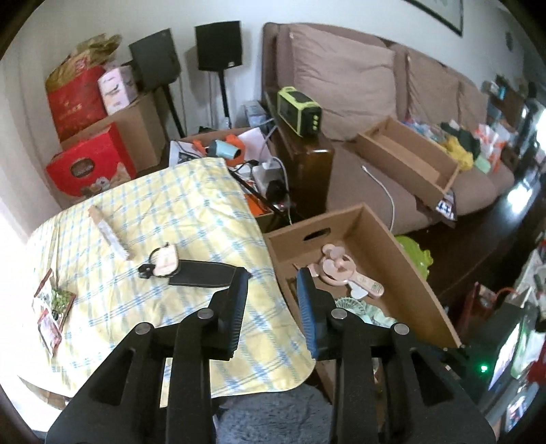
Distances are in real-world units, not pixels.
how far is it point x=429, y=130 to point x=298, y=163 My estimate is 711 mm.
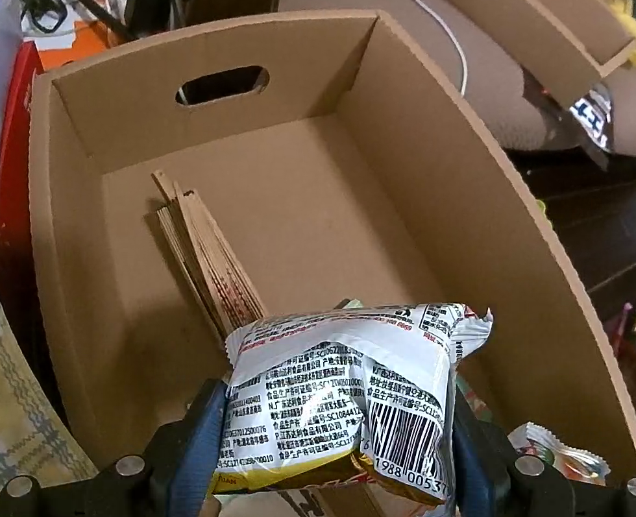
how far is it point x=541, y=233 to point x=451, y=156 My estimate is 78 mm.
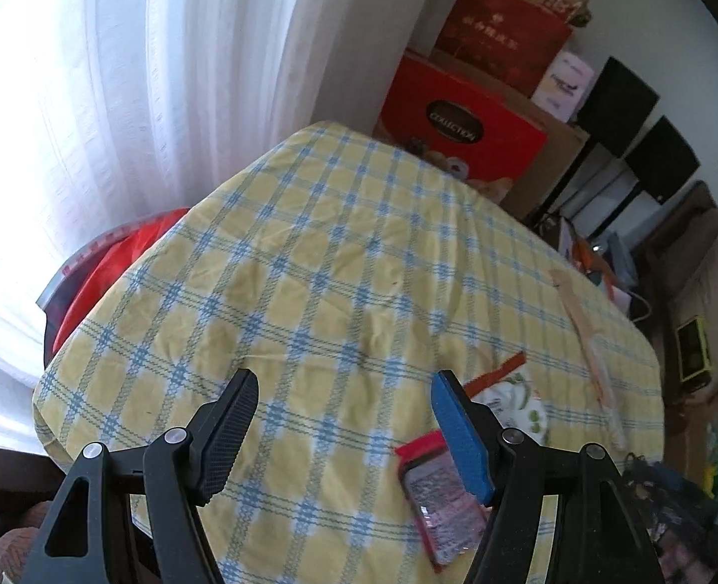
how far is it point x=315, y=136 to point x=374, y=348 My estimate is 232 mm.
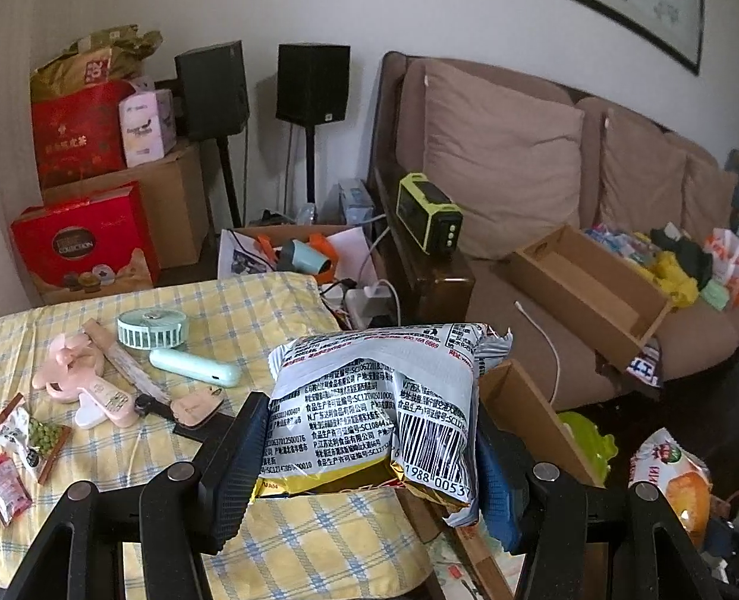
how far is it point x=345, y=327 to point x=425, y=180 My estimate is 320 mm.
